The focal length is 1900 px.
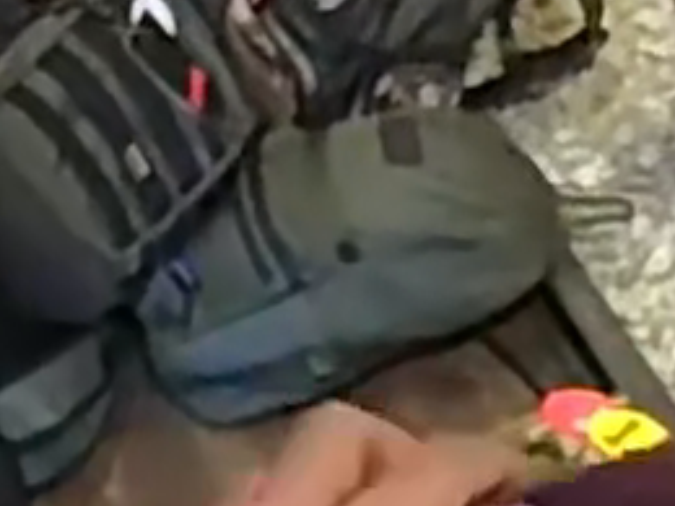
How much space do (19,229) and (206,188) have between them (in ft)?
0.634

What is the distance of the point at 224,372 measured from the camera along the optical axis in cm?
194.2

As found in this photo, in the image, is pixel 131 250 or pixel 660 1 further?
pixel 660 1

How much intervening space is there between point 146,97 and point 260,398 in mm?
323

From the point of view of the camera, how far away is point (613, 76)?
231.8 cm

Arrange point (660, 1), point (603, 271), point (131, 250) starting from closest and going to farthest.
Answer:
point (131, 250)
point (603, 271)
point (660, 1)

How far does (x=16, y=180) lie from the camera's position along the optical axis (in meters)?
1.865

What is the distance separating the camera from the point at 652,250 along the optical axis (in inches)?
83.28

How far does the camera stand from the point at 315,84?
7.041ft

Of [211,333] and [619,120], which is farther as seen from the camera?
[619,120]

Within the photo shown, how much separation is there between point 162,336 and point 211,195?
151 mm

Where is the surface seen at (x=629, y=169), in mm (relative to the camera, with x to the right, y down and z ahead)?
(338, -97, 2182)

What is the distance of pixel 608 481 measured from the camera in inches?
19.34

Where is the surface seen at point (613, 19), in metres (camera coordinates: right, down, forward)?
(0.352, -0.298, 2.404)

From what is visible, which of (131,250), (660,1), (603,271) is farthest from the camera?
(660,1)

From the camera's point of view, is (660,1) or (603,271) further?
(660,1)

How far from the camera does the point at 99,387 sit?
1.903 m

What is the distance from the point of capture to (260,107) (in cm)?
207.6

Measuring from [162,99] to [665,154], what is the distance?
24.24 inches

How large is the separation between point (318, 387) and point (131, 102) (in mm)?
338

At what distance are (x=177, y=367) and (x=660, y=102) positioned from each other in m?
0.697

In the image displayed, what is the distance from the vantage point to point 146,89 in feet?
6.285

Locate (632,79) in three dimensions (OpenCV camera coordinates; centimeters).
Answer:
(35.9, -21.3, 230.1)
